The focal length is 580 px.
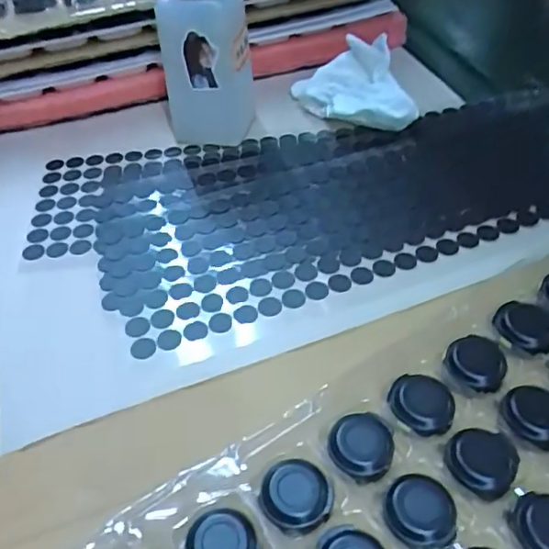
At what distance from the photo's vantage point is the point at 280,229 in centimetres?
37.9

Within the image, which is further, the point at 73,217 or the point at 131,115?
the point at 131,115

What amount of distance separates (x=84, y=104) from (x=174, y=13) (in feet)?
0.380

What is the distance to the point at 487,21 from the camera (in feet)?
1.888

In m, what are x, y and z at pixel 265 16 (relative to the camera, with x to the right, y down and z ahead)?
(-0.007, -0.218, 0.489)

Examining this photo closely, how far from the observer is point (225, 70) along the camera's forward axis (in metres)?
0.419

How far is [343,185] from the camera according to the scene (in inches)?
15.82

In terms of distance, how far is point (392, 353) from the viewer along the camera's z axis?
297 millimetres

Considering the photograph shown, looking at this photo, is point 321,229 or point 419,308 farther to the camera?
point 321,229

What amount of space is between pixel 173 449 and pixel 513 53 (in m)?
0.551

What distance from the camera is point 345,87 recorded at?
0.452 metres

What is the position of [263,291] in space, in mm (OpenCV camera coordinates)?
(-7, 10, 345)

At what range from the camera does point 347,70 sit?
0.474 meters

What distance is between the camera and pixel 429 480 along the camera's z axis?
0.247 metres

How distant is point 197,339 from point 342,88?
24.4 centimetres

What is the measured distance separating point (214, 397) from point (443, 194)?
0.214m

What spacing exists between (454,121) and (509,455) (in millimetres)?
289

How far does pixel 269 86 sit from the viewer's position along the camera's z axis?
0.517m

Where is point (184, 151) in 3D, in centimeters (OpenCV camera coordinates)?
(-6.9, -9.5, 44.2)

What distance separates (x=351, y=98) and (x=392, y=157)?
0.203 ft

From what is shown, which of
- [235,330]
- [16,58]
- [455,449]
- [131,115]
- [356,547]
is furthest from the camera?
[131,115]

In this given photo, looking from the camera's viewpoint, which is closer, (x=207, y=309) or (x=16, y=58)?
(x=207, y=309)

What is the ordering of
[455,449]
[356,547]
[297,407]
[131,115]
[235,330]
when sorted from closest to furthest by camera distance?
1. [356,547]
2. [455,449]
3. [297,407]
4. [235,330]
5. [131,115]
